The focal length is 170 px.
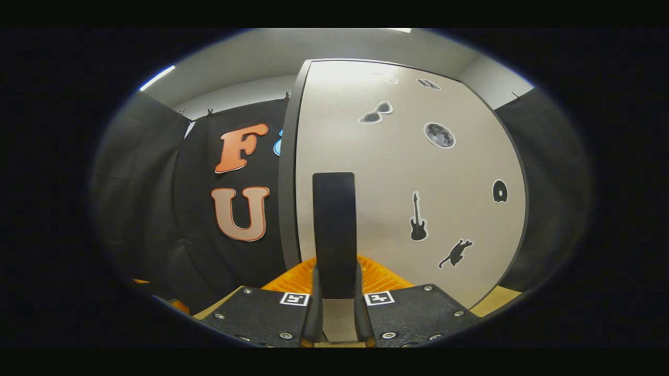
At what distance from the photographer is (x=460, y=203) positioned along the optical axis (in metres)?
0.156

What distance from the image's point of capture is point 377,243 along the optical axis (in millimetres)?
150

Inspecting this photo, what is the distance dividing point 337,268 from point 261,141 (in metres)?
0.731

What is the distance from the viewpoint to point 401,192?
0.157 m

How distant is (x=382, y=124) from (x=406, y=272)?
0.613 feet

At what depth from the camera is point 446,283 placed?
0.476 feet

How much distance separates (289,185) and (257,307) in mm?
116

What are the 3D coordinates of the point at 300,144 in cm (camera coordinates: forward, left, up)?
(15.9, 3.5, 5.4)

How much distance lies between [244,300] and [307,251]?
0.280 feet

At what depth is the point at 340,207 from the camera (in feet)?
0.378

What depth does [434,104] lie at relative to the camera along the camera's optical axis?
0.601 feet

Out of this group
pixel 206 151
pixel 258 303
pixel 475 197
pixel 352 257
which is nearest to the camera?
pixel 258 303

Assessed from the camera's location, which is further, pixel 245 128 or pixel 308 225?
pixel 245 128

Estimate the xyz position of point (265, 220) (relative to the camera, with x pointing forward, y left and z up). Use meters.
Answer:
(0.652, 0.296, -0.134)

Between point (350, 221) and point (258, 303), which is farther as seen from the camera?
point (350, 221)

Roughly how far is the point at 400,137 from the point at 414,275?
175 mm

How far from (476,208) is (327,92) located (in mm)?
256

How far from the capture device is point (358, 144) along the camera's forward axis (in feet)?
0.535

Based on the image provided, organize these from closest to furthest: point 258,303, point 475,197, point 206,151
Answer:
point 258,303
point 475,197
point 206,151

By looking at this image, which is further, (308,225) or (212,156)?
(212,156)

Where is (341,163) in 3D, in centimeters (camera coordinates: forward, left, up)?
(15.9, -0.5, 3.2)

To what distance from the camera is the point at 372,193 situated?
0.156m

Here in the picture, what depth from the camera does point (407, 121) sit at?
0.171 m
